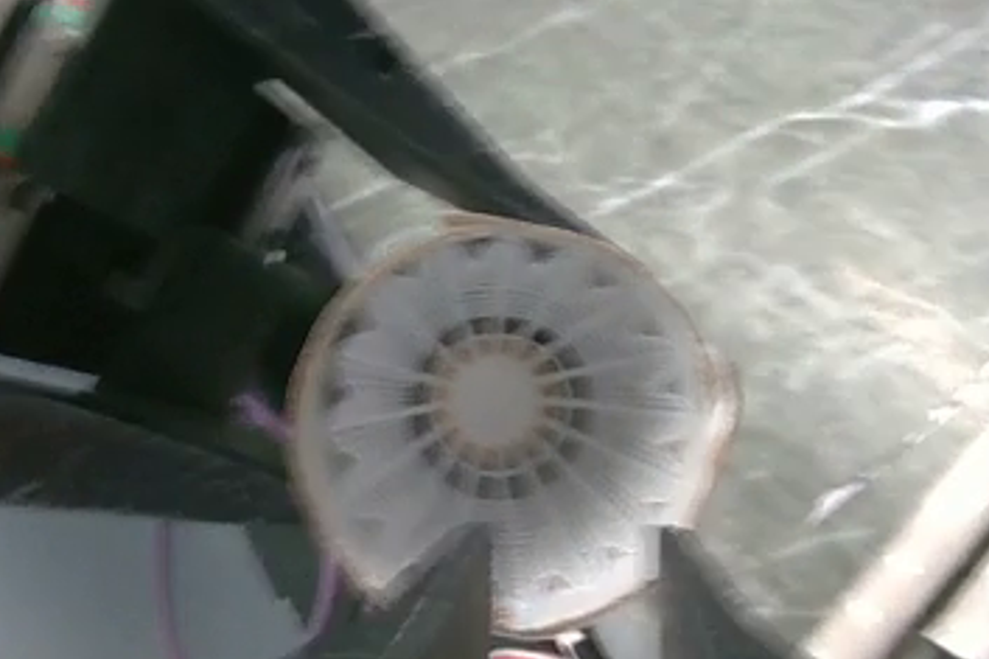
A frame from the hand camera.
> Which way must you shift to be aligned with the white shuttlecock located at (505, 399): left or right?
Left
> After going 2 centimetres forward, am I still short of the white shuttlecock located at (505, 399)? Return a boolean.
True
